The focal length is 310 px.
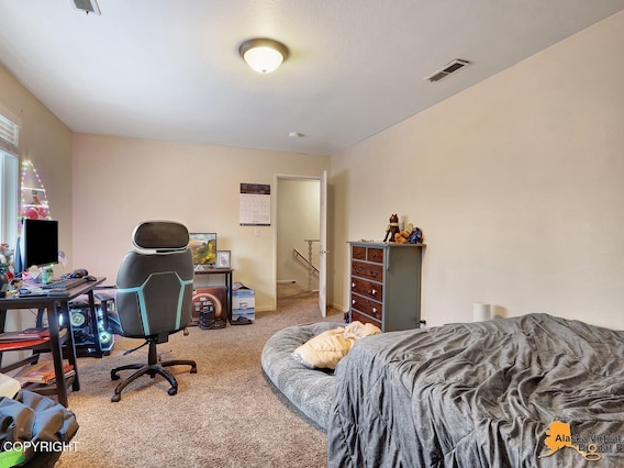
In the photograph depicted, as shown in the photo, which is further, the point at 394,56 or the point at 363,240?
the point at 363,240

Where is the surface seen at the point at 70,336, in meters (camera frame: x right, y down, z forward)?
(-1.77, 0.76, 2.26)

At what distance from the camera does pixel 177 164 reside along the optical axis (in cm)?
436

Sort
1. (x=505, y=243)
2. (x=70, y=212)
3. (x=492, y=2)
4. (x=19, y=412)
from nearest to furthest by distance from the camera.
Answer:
(x=19, y=412) < (x=492, y=2) < (x=505, y=243) < (x=70, y=212)

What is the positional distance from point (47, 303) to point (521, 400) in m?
2.59

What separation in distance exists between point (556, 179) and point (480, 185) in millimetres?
574

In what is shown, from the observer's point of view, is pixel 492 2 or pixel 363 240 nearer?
pixel 492 2

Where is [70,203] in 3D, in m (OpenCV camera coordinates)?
(-3.07, -0.38, 3.91)

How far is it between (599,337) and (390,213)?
2.32 meters

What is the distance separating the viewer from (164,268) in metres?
2.31

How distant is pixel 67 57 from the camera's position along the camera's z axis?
7.30 feet

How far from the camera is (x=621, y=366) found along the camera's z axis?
52.0 inches

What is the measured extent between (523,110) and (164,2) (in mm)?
2453

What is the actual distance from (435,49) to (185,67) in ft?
6.00

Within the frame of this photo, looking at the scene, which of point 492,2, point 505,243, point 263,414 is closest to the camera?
point 492,2

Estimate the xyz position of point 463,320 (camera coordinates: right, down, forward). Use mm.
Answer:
(1337, 764, 2735)

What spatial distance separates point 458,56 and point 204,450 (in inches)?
117

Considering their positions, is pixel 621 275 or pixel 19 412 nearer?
pixel 19 412

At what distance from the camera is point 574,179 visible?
198cm

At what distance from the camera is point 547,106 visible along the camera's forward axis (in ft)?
6.93

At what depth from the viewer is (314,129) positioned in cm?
380

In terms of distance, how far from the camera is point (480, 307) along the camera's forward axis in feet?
7.88

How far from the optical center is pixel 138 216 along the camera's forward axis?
13.8 feet
